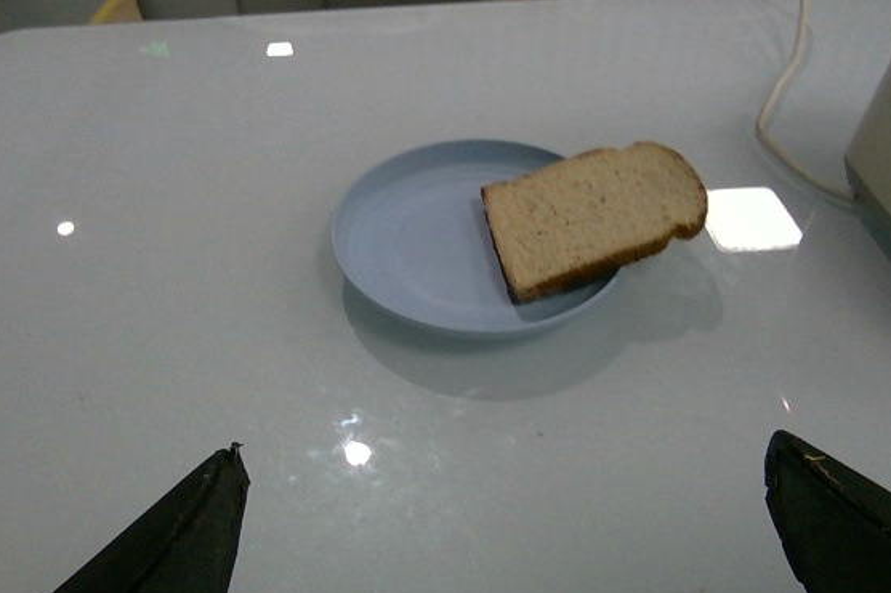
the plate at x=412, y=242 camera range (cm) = 44.9
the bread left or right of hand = right
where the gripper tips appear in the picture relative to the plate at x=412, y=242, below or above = below
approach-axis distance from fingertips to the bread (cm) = 30.3
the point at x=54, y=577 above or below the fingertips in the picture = below
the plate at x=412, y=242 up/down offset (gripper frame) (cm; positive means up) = -11.8
